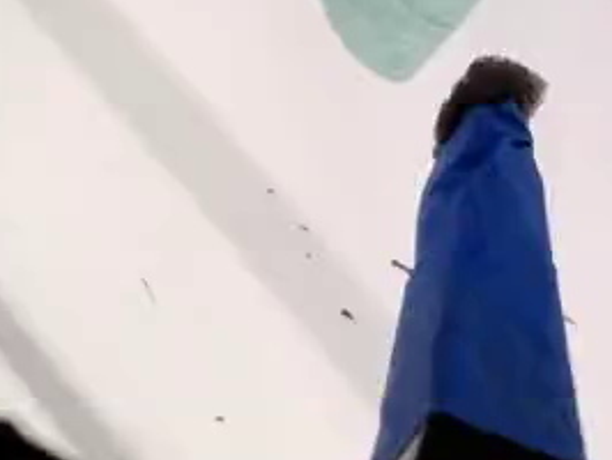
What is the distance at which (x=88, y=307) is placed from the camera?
1.281 feet

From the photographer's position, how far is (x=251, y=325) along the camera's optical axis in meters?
0.339

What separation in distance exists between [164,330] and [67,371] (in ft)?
0.220

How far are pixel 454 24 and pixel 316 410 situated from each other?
144mm

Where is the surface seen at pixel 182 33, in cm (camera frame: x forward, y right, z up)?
(29.3, -3.1, 5.1)

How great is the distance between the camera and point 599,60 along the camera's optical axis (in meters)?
0.222

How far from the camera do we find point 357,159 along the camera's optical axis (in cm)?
27.7

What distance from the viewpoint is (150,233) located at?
0.347 metres

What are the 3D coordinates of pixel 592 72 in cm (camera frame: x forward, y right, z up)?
(22.4, 5.8, 3.2)

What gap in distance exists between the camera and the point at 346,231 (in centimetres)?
29.3

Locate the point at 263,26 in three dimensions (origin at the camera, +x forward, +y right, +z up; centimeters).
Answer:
(27.5, -1.0, 5.0)

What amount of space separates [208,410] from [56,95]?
0.112 metres

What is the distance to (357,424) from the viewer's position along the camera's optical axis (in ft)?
1.087

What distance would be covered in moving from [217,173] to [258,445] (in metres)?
0.101

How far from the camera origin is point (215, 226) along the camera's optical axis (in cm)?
32.5

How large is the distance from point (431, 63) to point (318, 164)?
0.164 ft

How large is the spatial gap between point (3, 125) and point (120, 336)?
0.079 metres

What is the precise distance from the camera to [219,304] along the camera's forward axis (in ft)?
1.126
